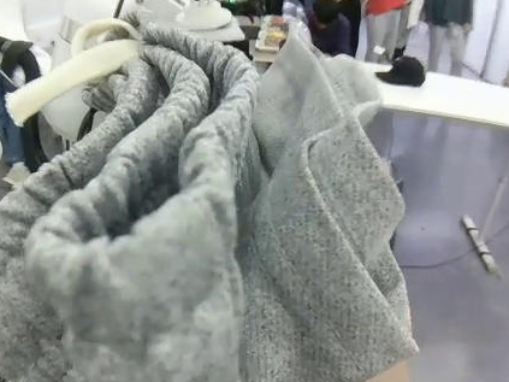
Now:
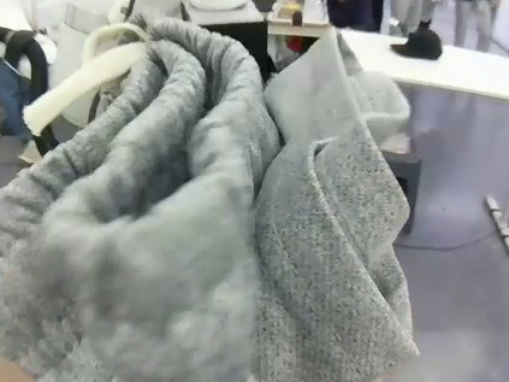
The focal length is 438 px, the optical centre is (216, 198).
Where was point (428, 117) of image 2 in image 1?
[404, 141]
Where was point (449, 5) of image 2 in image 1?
[421, 31]
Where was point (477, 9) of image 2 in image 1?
[451, 34]
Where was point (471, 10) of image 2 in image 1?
[445, 35]
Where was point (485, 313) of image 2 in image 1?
[468, 327]
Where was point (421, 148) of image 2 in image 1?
[401, 171]
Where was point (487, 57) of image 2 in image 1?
[461, 81]
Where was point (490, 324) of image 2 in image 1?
[473, 337]
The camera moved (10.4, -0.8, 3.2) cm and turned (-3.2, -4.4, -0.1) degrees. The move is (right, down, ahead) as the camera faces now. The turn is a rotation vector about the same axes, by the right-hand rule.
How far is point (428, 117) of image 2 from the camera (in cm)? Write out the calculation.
Same point in image 1: (404, 141)
Lens distortion: too large to triangulate
Depth ≈ 319.9 cm
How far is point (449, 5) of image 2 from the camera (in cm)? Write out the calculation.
Same point in image 1: (421, 31)
Lens distortion: too large to triangulate
Depth ≈ 375.1 cm
